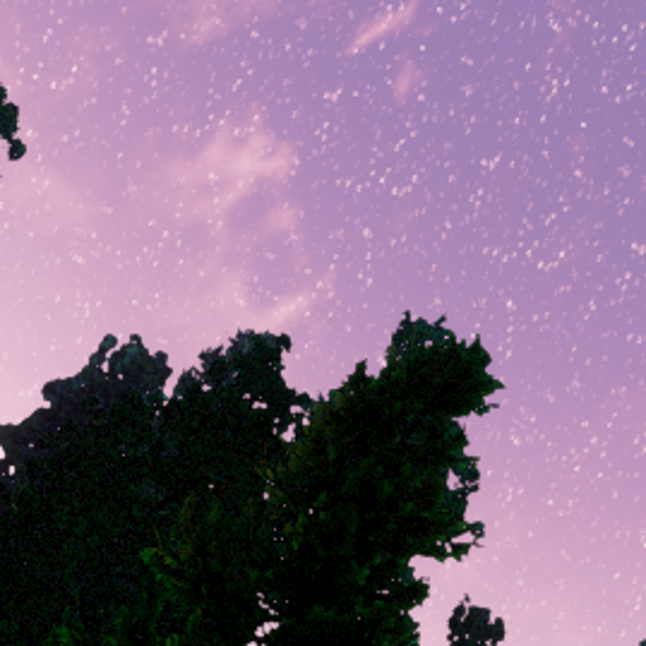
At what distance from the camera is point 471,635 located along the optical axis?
66.9 meters

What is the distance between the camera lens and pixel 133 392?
63793 mm

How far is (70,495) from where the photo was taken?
55393 millimetres

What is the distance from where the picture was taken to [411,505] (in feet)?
45.0

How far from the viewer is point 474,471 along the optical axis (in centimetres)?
5720

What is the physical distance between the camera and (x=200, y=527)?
13996 millimetres

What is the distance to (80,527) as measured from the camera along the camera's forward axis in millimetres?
51740

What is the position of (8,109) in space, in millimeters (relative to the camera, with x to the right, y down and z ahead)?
(-28146, -19264, 73604)

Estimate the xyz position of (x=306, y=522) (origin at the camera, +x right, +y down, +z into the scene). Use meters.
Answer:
(-0.22, 3.49, 13.32)

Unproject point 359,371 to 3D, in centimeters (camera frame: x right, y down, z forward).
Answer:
(90, 113, 1738)

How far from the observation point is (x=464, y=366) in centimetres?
1755

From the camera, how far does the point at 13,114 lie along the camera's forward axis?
74.1 metres
